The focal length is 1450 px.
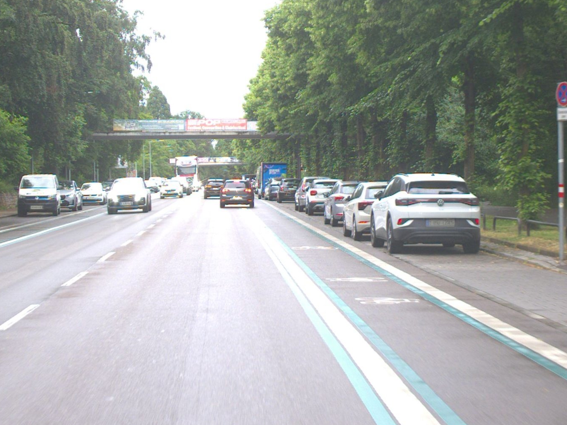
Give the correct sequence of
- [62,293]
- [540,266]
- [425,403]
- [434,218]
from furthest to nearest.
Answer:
[434,218] → [540,266] → [62,293] → [425,403]

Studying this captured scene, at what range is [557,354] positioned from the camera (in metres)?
12.6

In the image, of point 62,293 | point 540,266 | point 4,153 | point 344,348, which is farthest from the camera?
point 4,153

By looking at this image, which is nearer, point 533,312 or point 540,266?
point 533,312

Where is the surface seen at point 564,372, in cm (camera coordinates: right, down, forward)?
(220, 125, 1140)

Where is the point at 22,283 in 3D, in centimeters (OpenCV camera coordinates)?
(-382, 103, 2106)

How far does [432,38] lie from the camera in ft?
132

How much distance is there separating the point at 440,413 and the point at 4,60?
5261cm

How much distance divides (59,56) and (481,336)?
165ft

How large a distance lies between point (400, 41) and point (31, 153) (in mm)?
32864

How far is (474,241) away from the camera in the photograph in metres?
29.1

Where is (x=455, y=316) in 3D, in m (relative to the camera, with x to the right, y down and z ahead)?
(1.89, 1.14, 15.95)

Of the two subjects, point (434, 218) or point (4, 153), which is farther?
point (4, 153)

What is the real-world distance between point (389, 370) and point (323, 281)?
32.1ft

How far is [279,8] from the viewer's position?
67455 mm

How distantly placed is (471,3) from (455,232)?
8.01 meters

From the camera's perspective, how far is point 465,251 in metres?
30.0

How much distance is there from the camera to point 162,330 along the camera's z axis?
14.3 m

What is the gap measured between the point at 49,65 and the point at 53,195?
31.1ft

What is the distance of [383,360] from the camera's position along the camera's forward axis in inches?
482

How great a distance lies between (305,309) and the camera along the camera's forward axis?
16771 mm

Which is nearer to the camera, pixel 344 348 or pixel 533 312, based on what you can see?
pixel 344 348

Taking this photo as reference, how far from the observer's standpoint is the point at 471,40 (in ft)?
113
